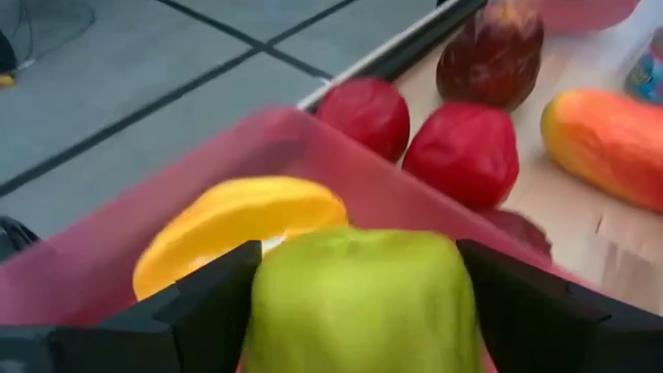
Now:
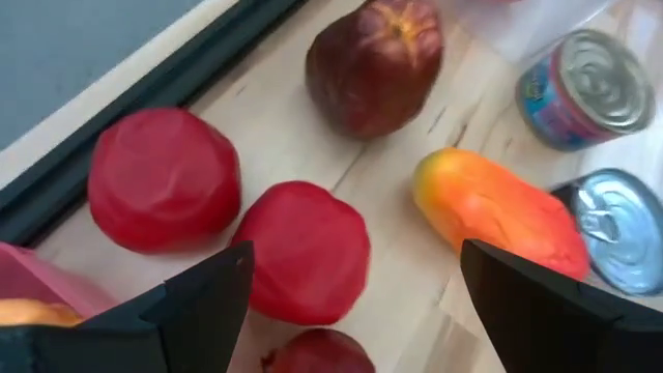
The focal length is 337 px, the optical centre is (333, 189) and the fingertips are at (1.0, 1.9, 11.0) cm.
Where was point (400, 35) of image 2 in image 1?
[508, 17]
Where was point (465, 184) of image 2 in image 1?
[592, 106]
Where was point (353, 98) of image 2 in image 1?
[477, 70]
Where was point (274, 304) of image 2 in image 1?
[450, 164]
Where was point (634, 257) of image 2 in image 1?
out of view
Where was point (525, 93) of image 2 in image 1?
[634, 81]
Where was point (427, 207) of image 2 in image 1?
[559, 142]
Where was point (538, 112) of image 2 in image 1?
[654, 91]
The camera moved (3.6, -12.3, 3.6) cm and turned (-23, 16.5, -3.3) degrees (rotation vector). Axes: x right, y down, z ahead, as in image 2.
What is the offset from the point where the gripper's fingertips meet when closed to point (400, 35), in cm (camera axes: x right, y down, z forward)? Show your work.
Same point in image 1: (508, 17)
Lens distortion: small
Corrected for the turn = (508, 17) rotated by (23, -16.5, 3.3) degrees = (450, -158)
Shift in y = -158 - 35 = -193 px
Pixels from centre = -158 - 189 = -347 px
Depth = (focal length * move down - pixels from centre * move ahead) / shift = (337 * (-12.3) - (-347) * 3.6) / (-193) = (-4145.1 - (-1249.2)) / (-193) = -2895.9 / (-193) = 15.0 cm
Right of the camera = (x - centre x) * depth / focal length = (400 - 333) * 15.0 / 337 = 3.0 cm
Down from the camera = (y - centre y) * depth / focal length = (35 - 189) * 15.0 / 337 = -6.9 cm
Offset = (right, down, depth) - fingertips = (3.0, -6.9, 15.0) - (1.0, 1.9, 11.0) = (2.0, -8.8, 4.0) cm
Between the fingers? no
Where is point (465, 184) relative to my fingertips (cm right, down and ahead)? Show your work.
Same point in image 1: (592, 106)
Lens distortion: small
Corrected for the turn = (592, 106) rotated by (23, -16.5, 3.3) degrees = (500, -18)
Shift in y = -18 - 184 = -202 px
Pixels from centre = -18 - 189 = -207 px
Depth = (focal length * move down - pixels from centre * move ahead) / shift = (337 * (-12.3) - (-207) * 3.6) / (-202) = (-4145.1 - (-745.2)) / (-202) = -3399.9 / (-202) = 16.8 cm
Right of the camera = (x - centre x) * depth / focal length = (465 - 333) * 16.8 / 337 = 6.6 cm
Down from the camera = (y - centre y) * depth / focal length = (184 - 189) * 16.8 / 337 = -0.2 cm
Offset = (right, down, depth) - fingertips = (6.6, -0.2, 16.8) - (1.0, 1.9, 11.0) = (5.6, -2.1, 5.8) cm
Between the fingers? no
